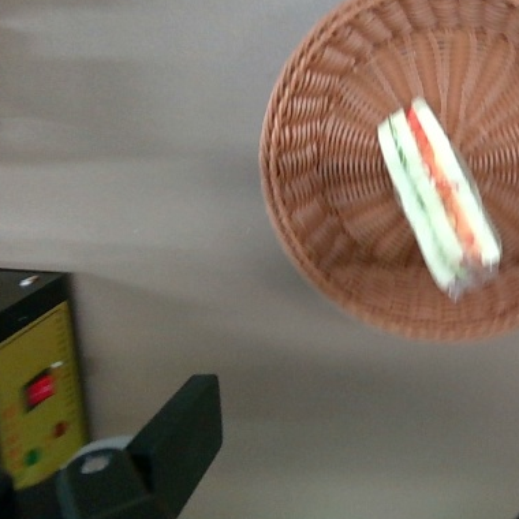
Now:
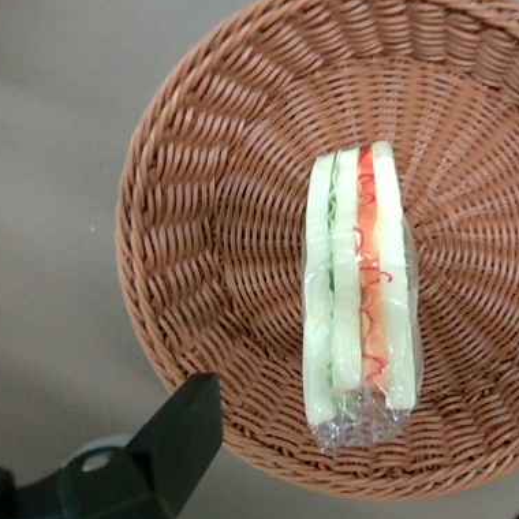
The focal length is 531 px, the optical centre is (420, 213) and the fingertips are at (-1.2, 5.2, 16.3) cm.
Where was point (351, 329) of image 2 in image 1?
[445, 225]
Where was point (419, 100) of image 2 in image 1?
[431, 60]
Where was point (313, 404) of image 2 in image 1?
[440, 275]
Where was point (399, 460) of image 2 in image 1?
[505, 300]
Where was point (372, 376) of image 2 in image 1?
[468, 248]
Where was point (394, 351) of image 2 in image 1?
[476, 230]
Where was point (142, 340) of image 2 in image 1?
[314, 285]
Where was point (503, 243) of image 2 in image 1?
out of view
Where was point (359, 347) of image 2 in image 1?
[454, 233]
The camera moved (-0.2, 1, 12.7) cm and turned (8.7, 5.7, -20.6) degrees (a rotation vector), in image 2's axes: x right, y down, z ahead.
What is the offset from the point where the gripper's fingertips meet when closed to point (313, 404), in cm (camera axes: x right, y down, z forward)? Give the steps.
Same point in image 1: (440, 275)
Lens distortion: small
Corrected for the turn = (440, 275) rotated by (-8.7, -5.7, 20.6) degrees = (349, 351)
Parallax in y = 351 - 404 = -53 px
Pixels from centre = 351 - 213 = 138 px
Depth = (focal length · move down - pixels from centre · move ahead) / parallax = (531 · 1 - 138 · 12.7) / (-53) = (531 - 1752.6) / (-53) = -1221.6 / (-53) = 23.0 cm
Right of the camera = (x - centre x) · depth / focal length = (313 - 420) · 23.0 / 531 = -4.6 cm
Down from the camera = (y - centre y) · depth / focal length = (404 - 213) · 23.0 / 531 = 8.3 cm
Offset = (right, down, depth) - fingertips = (-4.6, 8.3, 23.0) - (-1.2, 5.2, 16.3) = (-3.4, 3.1, 6.7) cm
Between the fingers? no
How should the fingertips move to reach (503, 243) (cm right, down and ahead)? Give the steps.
Same point in image 1: out of view, so can't triangulate
Depth by eye ≈ 32.4 cm
Right of the camera = (x - centre x) · depth / focal length = (503 - 420) · 32.4 / 531 = 5.1 cm
Down from the camera = (y - centre y) · depth / focal length = (243 - 213) · 32.4 / 531 = 1.8 cm
Offset = (right, down, depth) - fingertips = (5.1, 1.8, 32.4) - (-1.2, 5.2, 16.3) = (6.3, -3.4, 16.1) cm
Between the fingers? no
